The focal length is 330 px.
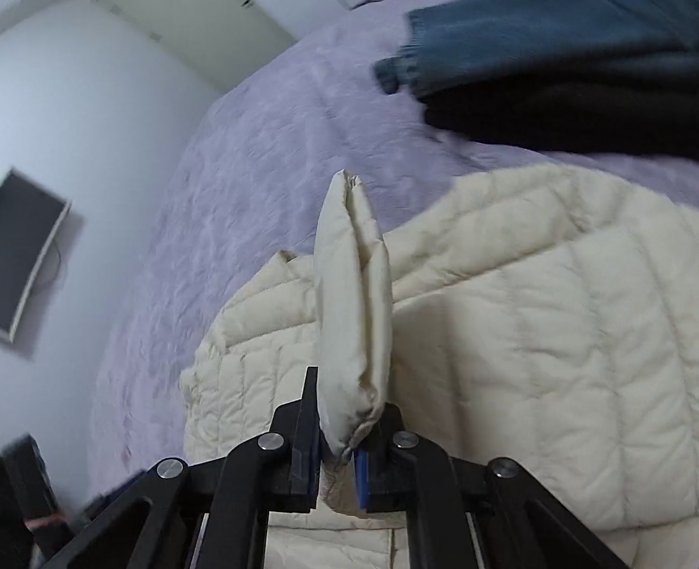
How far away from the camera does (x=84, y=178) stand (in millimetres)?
1247

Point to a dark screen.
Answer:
[6, 256]

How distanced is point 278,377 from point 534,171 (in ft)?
0.75

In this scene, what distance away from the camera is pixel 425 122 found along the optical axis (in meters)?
0.31

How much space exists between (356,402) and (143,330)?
635 mm

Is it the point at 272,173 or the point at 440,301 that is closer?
the point at 440,301

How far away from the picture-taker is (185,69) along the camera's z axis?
6.608 feet

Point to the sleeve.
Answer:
(351, 304)

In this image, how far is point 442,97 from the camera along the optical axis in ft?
0.83

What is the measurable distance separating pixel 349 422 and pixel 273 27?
2336 millimetres

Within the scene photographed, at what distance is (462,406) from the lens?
0.16 metres

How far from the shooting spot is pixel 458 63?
21.3 centimetres

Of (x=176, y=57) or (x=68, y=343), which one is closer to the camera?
(x=68, y=343)

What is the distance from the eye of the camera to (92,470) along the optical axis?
491mm

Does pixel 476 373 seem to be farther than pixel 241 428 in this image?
No

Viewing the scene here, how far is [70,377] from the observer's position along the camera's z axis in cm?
100.3

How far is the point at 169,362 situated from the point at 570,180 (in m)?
0.51

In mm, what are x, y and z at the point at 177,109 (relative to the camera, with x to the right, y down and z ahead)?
(-1220, -1275, 1881)

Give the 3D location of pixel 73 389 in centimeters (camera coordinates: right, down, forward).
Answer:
(-120.6, 45.7, 100.1)
